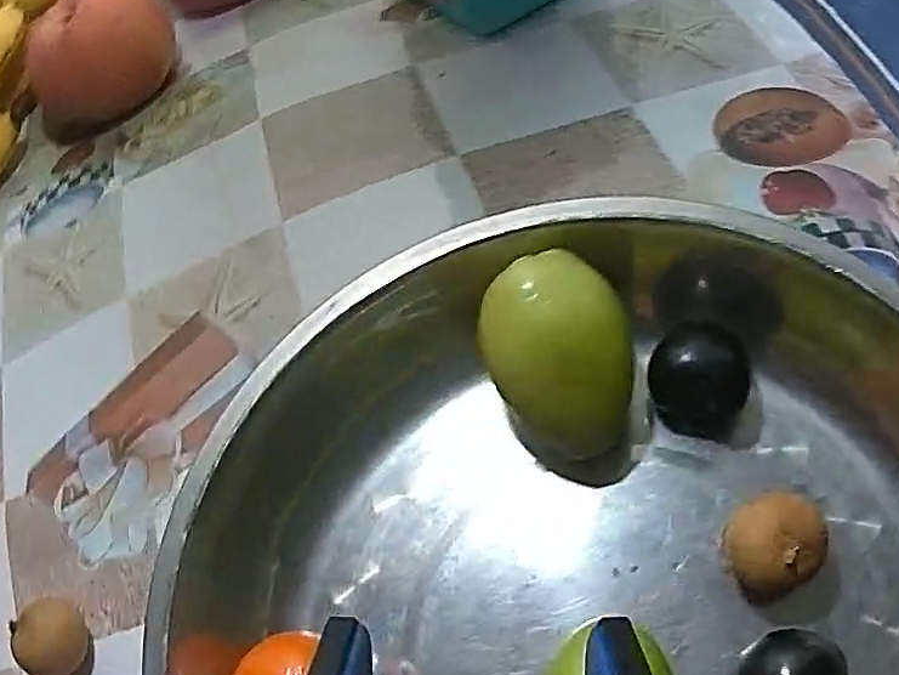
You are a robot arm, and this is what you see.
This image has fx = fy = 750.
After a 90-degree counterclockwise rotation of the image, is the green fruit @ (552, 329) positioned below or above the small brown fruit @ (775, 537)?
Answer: Below.
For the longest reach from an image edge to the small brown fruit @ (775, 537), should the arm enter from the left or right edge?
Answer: Left.
